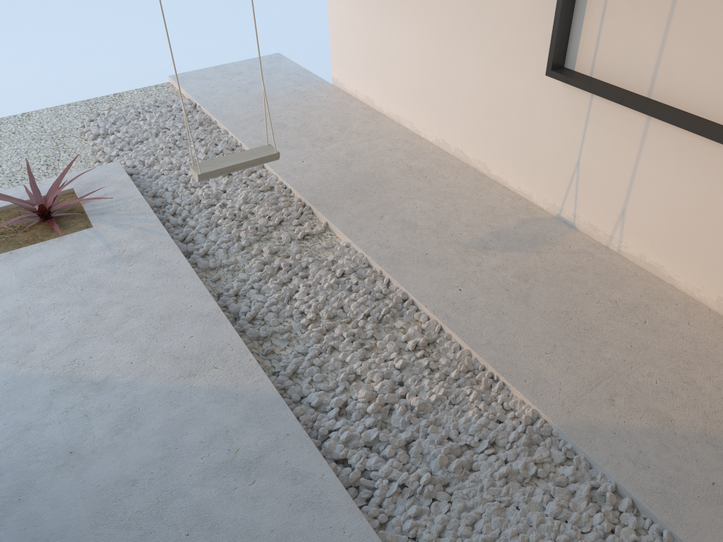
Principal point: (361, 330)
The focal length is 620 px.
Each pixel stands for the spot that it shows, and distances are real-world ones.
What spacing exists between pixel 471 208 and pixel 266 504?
221 centimetres

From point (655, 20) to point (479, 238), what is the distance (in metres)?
1.25

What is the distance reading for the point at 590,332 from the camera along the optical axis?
274 cm

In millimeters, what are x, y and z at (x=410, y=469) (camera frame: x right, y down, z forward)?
(177, 504, 2246)

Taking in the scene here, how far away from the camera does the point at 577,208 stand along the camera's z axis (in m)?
3.33

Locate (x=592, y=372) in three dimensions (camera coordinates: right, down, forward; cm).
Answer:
(95, 18, 255)

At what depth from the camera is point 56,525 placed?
2023 millimetres

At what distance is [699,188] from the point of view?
2.67m

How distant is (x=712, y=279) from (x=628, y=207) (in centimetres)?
52

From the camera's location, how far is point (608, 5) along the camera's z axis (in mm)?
2715

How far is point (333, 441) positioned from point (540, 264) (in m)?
1.50

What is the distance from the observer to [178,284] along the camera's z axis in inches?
119

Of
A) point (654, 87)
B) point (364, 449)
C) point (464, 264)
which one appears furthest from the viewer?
point (464, 264)

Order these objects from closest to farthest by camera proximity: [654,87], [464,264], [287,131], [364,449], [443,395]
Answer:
[364,449] < [443,395] < [654,87] < [464,264] < [287,131]

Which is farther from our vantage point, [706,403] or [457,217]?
[457,217]

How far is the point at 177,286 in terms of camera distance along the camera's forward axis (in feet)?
9.83

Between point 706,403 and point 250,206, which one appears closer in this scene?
point 706,403

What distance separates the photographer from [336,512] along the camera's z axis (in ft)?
6.64

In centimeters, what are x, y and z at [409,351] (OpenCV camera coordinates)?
(21, 10, 276)

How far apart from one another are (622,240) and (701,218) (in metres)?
0.46

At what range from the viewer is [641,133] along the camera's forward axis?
282 cm

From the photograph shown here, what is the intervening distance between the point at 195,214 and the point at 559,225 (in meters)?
2.08

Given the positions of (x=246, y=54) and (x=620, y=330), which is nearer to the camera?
(x=620, y=330)
